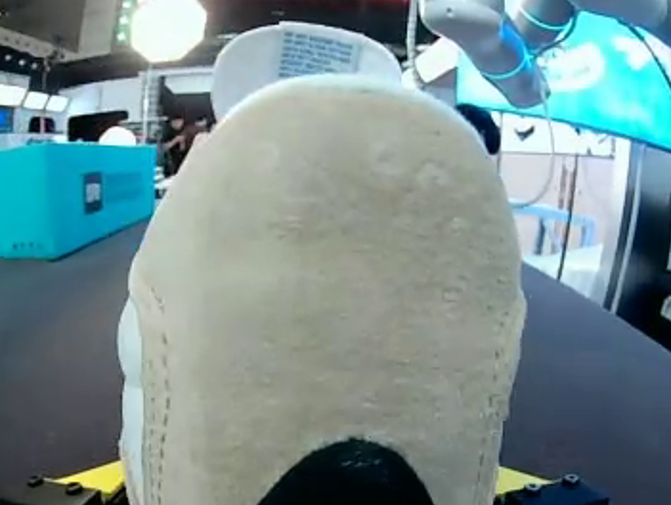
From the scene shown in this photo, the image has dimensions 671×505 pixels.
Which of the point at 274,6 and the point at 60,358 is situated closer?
the point at 60,358

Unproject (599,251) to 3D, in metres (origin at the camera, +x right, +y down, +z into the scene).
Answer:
(1.556, -0.059, 2.026)

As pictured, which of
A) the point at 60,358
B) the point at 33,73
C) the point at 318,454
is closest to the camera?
the point at 318,454

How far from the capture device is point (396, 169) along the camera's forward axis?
2.27 inches

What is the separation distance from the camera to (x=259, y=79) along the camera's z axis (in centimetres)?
14.4

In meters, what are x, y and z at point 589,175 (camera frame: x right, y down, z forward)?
(2.079, -0.699, 2.813)

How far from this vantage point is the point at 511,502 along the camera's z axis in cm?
6.8

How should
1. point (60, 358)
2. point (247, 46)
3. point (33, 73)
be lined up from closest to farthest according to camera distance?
point (247, 46), point (60, 358), point (33, 73)

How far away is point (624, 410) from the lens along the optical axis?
0.635ft

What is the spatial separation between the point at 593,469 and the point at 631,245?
1.764 m

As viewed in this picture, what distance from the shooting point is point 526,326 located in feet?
1.063

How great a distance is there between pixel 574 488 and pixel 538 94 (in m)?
0.670

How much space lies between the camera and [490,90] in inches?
59.41

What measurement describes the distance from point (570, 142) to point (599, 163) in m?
0.539

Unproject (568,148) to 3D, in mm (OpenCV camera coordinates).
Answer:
(2155, -1026, 3228)

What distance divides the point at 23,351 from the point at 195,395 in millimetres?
230

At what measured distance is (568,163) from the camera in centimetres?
325.9

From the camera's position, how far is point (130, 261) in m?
0.413

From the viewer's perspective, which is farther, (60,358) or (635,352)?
(635,352)

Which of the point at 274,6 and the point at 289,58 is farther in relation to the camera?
the point at 274,6

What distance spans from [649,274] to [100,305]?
6.608 feet

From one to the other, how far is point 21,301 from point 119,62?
6.231 metres

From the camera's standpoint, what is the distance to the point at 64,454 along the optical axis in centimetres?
12.2
